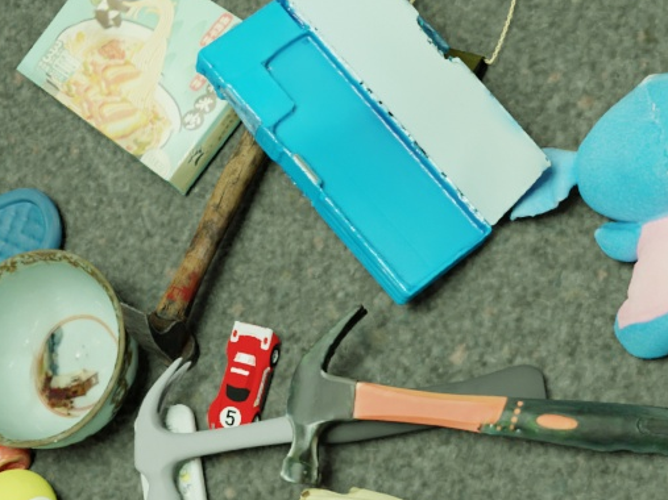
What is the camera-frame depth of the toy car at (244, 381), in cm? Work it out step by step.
Opposite edges: (259, 326), (230, 427)
Physical span parallel to the image plane: about 8.3 cm
Apparent span = sqrt((259 - 230)^2 + (427 - 326)^2) = 105 px
Focal length: about 1210 px
Distance = focal length * physical span / apparent span = 1210 * 8.3 / 105 = 95.6 cm
